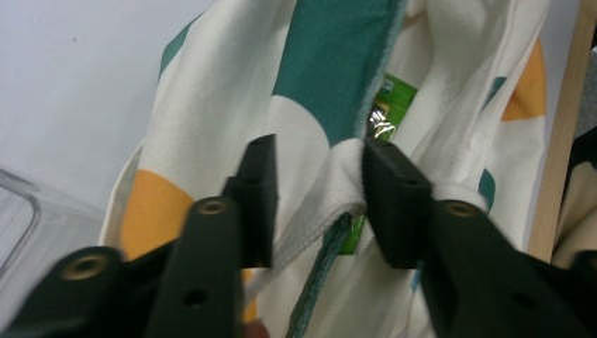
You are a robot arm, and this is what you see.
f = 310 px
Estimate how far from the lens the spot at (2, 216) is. Looks like 194 millimeters.
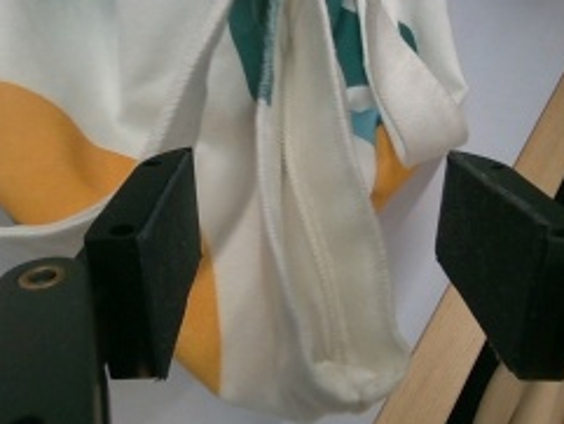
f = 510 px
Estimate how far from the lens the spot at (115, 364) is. Looks like 84 millimeters.
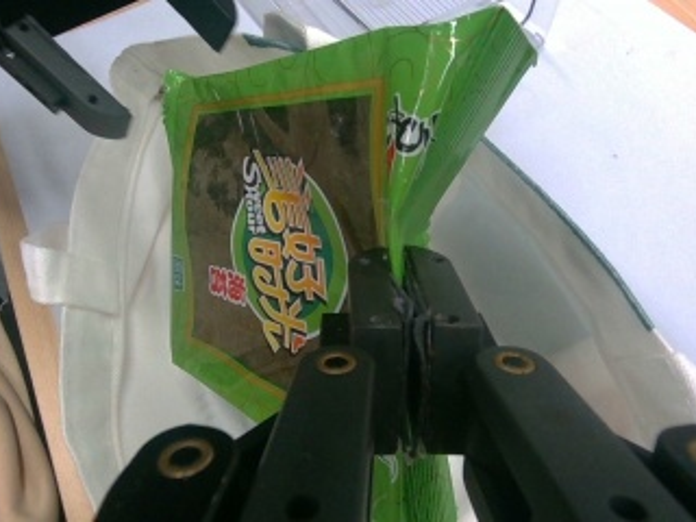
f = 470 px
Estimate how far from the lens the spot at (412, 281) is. Looks like 93 millimeters.
